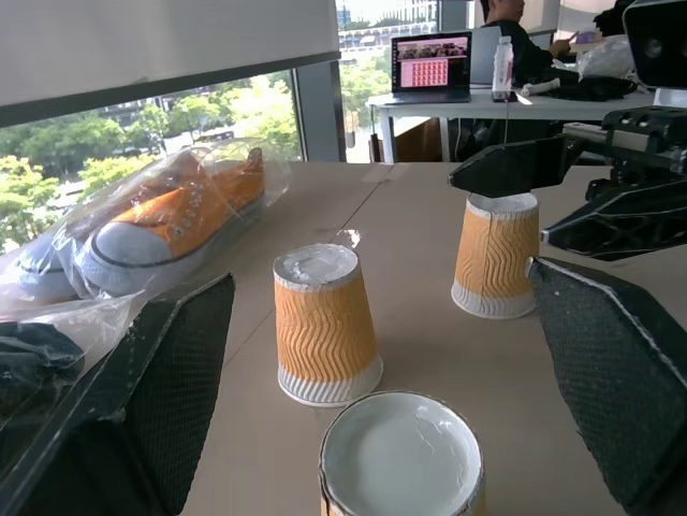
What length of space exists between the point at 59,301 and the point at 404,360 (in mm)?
319

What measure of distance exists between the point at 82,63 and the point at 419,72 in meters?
1.119

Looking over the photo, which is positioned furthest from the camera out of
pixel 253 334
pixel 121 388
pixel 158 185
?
pixel 158 185

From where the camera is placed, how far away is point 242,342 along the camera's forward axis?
0.331 m

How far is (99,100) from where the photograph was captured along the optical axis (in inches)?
29.83

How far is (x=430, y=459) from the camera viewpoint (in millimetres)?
138

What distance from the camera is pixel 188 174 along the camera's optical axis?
1.650ft

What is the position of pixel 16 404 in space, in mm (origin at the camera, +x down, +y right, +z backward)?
(80, -180, -230)

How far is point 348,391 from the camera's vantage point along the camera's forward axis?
26.9 cm

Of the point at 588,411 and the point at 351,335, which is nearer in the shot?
the point at 588,411

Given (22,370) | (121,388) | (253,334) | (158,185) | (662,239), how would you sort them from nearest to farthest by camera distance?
1. (121,388)
2. (662,239)
3. (22,370)
4. (253,334)
5. (158,185)

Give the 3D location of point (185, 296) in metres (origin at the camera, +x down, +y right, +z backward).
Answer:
(0.006, -0.028, -0.075)

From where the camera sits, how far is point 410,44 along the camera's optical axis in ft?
4.853

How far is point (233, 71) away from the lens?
1044 millimetres

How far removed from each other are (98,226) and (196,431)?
0.390m

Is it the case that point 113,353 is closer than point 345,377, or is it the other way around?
point 113,353

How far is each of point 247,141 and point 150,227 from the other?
0.220 meters

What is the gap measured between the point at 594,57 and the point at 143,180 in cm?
130.1

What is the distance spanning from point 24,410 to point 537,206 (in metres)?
0.342

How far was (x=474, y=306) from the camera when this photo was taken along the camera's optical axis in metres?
0.334

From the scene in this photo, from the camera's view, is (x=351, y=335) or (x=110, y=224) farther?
(x=110, y=224)

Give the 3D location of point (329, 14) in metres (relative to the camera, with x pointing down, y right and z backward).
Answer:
(-0.795, -0.048, -1.361)

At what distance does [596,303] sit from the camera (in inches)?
2.94
